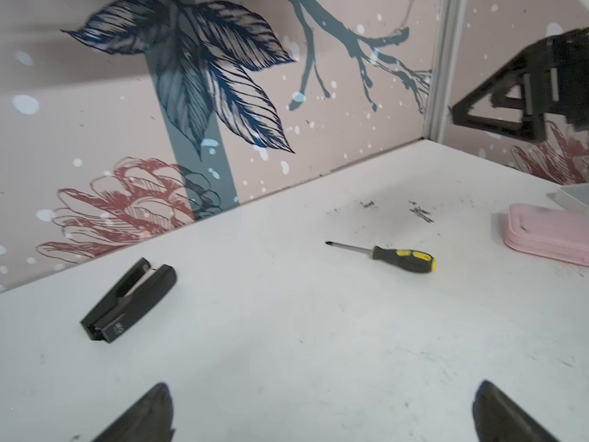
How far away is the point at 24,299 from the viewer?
1.392 feet

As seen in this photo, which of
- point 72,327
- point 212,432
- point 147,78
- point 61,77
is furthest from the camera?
point 147,78

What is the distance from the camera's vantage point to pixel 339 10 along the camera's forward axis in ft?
1.888

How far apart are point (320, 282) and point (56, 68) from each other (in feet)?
1.401

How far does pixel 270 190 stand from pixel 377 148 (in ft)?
1.018

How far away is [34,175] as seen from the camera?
447 millimetres

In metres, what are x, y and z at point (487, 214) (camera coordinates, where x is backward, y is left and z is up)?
(-0.486, -0.328, 0.011)

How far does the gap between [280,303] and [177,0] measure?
1.394 feet

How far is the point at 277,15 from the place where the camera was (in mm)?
527

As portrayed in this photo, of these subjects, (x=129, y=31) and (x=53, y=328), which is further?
(x=129, y=31)

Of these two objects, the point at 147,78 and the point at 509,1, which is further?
the point at 509,1

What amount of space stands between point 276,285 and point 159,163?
0.943 feet

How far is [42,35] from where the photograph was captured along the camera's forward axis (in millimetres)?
400

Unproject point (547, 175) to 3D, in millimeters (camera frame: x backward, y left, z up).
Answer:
(-616, -553, 93)

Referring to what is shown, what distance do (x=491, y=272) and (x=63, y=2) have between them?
0.627 meters

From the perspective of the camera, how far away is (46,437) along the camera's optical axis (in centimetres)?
28.1

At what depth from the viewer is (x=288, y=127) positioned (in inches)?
24.35

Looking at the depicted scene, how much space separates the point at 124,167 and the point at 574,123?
1.814 ft

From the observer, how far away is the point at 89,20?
1.363 feet

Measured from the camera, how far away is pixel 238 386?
29.7 centimetres

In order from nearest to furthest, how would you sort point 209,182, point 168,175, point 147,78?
point 147,78 → point 168,175 → point 209,182

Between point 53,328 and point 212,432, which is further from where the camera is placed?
point 53,328

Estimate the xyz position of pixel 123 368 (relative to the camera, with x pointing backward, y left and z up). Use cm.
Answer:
(-32.7, 17.3, -14.1)
